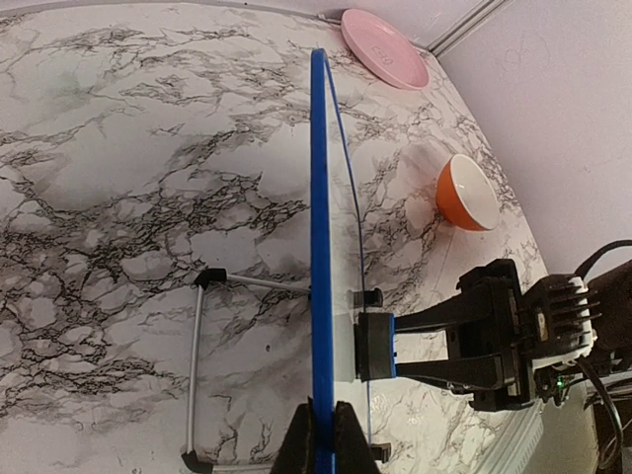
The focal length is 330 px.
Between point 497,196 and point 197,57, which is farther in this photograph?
point 497,196

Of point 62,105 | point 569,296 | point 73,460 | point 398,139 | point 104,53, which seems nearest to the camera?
point 569,296

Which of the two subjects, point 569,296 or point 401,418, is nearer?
point 569,296

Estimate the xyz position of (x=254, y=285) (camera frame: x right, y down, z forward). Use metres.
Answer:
(-0.056, 0.035, 0.271)

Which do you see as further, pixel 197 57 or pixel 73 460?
pixel 197 57

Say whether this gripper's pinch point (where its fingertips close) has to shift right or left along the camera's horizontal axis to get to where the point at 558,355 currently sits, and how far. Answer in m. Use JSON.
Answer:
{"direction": "right", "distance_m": 0.100}

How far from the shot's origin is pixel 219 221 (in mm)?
273

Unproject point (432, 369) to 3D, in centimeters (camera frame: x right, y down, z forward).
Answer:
(6.4, 7.4, 17.9)

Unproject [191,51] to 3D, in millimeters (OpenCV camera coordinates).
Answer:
(-148, -216, 314)

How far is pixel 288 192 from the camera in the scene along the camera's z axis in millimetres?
322

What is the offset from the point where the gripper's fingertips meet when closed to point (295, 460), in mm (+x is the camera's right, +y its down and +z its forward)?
(-7, -5, -30)

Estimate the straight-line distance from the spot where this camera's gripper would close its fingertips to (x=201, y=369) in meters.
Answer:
0.165

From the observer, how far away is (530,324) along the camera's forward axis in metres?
0.175

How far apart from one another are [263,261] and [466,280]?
16.7 centimetres

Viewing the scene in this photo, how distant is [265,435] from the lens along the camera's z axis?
23.0 centimetres

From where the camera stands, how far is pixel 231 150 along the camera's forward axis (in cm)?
30.2

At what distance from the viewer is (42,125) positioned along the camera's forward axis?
8.06 inches

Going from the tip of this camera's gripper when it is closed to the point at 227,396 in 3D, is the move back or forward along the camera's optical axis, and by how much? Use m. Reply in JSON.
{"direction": "forward", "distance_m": 0.135}

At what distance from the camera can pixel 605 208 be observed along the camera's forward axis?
0.550 m

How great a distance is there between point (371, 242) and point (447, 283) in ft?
0.434

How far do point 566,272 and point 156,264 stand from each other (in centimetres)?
83.1

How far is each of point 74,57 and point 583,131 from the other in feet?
2.892

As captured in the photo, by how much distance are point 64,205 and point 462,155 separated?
475 millimetres

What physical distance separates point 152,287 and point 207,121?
169 millimetres

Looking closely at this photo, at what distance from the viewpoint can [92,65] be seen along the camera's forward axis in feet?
0.801

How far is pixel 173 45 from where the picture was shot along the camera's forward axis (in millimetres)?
303

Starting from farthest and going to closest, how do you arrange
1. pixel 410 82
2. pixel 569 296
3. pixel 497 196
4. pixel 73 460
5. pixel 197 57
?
1. pixel 497 196
2. pixel 410 82
3. pixel 197 57
4. pixel 73 460
5. pixel 569 296
